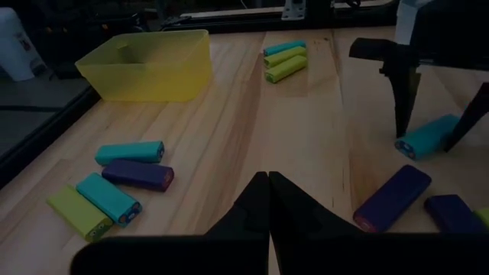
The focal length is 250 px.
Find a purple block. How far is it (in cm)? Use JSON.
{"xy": [147, 176], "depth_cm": 25.5}
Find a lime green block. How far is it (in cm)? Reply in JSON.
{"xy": [273, 59], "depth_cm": 41.6}
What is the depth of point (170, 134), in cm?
32.3
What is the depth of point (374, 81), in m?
0.359
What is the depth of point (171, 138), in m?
0.317
